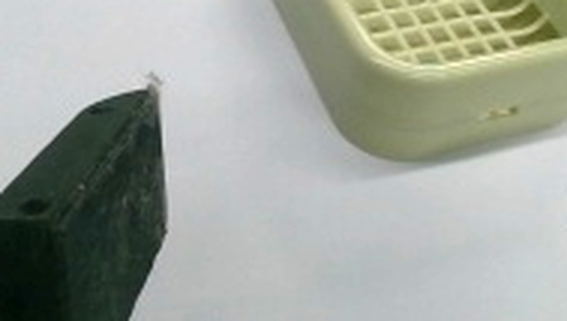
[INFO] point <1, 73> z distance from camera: 20.3 cm
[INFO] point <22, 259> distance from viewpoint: 6.9 cm
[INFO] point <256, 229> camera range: 17.6 cm
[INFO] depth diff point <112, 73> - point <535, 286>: 3.5 cm
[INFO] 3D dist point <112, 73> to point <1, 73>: 3.4 cm
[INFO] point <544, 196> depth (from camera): 18.9 cm
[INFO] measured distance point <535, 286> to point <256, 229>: 7.5 cm
